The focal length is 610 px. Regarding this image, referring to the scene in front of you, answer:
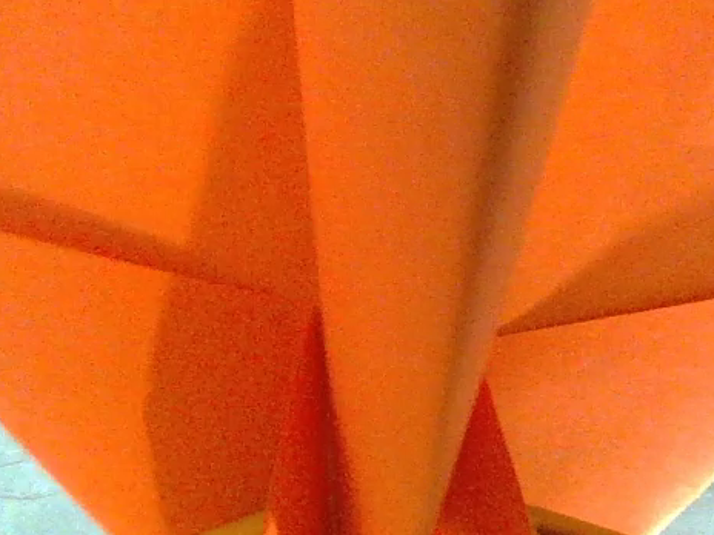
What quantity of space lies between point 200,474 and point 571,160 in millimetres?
71

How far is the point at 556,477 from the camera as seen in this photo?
0.275 feet

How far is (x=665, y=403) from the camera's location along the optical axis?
7.9cm

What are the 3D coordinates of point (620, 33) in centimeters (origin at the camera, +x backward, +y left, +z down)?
(-6.6, -2.9, -2.6)

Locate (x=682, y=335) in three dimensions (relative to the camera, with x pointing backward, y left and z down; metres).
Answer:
(-0.076, -0.043, 0.009)

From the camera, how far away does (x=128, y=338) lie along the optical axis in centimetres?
8.9

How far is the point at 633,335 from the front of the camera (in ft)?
0.253

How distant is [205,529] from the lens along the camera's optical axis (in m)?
0.096

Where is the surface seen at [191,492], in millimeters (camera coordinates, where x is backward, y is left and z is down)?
(-95, 26, 36)

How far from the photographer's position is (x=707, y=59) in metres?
0.066

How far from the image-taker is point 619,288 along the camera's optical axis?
0.076 metres

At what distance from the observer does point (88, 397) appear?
0.092 metres

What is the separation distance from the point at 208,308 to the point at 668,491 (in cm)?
7.1

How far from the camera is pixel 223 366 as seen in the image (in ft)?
0.290

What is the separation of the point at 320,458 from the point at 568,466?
0.035 meters

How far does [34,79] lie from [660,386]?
90 millimetres

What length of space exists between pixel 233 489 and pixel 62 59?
0.213ft
